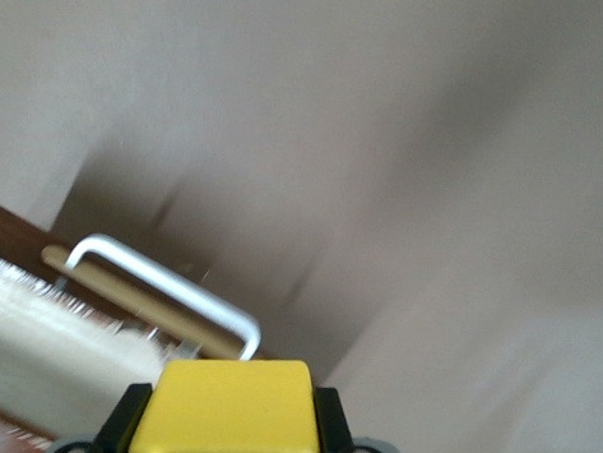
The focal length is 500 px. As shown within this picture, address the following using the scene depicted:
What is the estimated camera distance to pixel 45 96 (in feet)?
1.57

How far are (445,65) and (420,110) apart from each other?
1.87 inches

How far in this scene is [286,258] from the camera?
1.781ft

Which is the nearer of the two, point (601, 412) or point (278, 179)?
point (278, 179)

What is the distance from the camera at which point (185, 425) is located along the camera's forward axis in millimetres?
130

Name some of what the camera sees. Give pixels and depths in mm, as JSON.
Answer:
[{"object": "block", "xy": [221, 438], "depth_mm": 125}, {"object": "handle", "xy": [170, 290], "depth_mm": 374}]

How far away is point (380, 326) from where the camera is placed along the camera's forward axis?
1.880 feet

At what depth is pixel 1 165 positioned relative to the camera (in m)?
0.50

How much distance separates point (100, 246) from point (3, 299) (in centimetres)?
13.3

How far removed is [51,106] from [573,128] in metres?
0.53

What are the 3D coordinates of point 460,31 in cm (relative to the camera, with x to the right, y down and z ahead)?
(15.1, -18.6, 48.3)

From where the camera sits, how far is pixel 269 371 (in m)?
0.16

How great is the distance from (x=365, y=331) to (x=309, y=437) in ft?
1.50

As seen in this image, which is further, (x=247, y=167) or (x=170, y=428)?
(x=247, y=167)

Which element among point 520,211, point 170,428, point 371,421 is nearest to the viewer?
point 170,428

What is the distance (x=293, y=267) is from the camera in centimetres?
54.6

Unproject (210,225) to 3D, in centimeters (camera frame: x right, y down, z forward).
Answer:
(-9.8, -0.1, 52.7)

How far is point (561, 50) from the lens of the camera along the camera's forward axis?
0.49m
